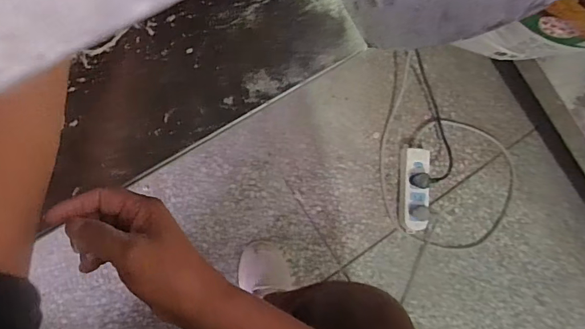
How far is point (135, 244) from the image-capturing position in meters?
0.299

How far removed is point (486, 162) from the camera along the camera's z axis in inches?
39.90

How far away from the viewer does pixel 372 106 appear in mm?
942

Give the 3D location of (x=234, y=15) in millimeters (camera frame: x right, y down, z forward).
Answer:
(-60, -154, 437)

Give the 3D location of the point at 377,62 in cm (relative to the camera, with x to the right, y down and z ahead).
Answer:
(17.4, -21.7, 94.2)

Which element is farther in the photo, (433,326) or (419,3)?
(433,326)

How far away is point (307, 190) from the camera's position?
2.989 ft

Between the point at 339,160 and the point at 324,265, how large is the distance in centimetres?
21.9

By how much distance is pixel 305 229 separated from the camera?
35.54 inches

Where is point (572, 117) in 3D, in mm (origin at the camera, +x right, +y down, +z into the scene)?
(503, -88, 863)

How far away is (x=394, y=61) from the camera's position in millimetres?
967

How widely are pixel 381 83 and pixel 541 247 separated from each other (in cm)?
50.9

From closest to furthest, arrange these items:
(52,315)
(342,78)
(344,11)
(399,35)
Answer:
(399,35)
(344,11)
(52,315)
(342,78)

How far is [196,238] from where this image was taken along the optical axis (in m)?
0.845

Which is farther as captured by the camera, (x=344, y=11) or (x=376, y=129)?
(x=376, y=129)

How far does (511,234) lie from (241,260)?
23.52 inches

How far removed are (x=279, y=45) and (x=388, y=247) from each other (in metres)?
0.620

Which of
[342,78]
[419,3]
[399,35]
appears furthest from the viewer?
[342,78]

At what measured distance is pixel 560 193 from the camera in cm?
105.0

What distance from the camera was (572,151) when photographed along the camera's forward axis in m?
0.914

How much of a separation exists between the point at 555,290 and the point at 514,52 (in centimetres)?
55.7

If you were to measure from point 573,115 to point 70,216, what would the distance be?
88.0 cm

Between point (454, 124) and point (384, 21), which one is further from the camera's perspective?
point (454, 124)
